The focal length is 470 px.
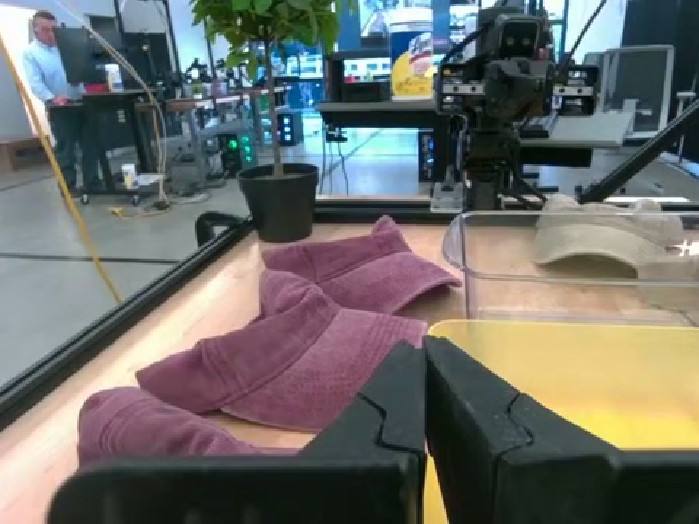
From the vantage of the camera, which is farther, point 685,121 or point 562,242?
point 685,121

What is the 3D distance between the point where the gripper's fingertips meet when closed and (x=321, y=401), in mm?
241

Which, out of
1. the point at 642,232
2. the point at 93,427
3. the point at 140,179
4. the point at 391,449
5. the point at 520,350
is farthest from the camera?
the point at 140,179

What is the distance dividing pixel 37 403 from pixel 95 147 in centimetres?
490.1

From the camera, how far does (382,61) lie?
1.259 metres

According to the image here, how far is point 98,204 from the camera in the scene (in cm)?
468.4

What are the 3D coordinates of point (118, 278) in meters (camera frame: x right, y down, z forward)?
(-1.404, 0.104, 2.942)

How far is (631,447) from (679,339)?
81mm

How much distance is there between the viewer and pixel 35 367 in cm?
41.2

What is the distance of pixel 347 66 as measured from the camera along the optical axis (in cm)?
130.8

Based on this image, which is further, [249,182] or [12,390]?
[249,182]

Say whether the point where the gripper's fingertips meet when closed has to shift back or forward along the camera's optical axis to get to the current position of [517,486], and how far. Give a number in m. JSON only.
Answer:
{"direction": "back", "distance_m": 0.056}

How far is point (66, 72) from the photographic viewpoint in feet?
13.910

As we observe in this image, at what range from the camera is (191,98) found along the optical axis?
4.797m

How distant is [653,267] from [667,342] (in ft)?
0.637

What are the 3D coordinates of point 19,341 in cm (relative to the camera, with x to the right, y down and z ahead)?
(-156.4, 37.9, 230.2)

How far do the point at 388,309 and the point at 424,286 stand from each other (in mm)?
44

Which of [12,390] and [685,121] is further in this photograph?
[685,121]

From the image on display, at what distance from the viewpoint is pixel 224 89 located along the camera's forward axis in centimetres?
501.6

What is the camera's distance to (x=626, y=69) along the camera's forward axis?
3551 mm

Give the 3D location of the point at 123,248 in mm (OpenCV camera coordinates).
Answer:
(-1625, -98, 3473)

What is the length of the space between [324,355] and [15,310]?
2.879 meters

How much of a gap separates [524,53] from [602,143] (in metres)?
0.642

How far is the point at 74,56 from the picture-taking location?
426.0 cm

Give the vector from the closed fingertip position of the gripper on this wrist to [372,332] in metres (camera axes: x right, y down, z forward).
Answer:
(0.003, 0.036, 0.267)

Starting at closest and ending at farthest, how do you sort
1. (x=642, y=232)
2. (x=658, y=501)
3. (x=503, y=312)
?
(x=658, y=501), (x=503, y=312), (x=642, y=232)

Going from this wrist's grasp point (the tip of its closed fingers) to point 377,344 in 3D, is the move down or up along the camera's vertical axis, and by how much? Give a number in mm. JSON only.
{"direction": "down", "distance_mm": 44}
